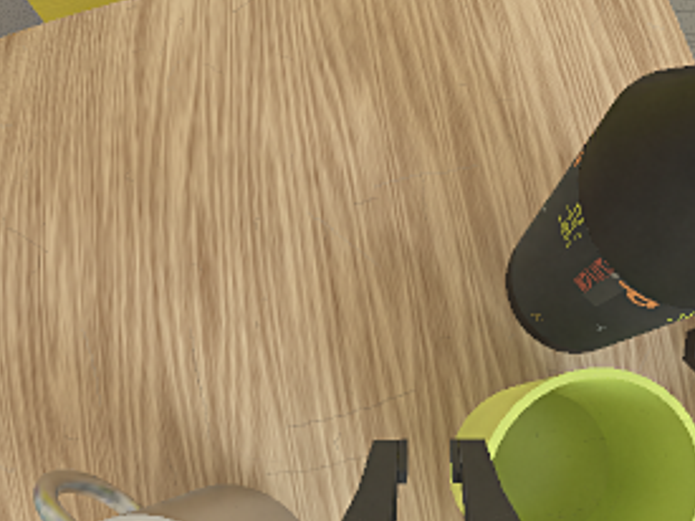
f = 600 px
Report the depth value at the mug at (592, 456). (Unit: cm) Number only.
25
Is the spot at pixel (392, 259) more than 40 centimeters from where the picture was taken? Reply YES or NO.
NO
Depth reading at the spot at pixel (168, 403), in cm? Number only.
27
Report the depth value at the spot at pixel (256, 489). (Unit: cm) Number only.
26
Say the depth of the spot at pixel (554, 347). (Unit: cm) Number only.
26
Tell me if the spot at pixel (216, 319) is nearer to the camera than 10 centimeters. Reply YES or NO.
NO
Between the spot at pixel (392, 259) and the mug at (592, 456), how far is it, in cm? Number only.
13
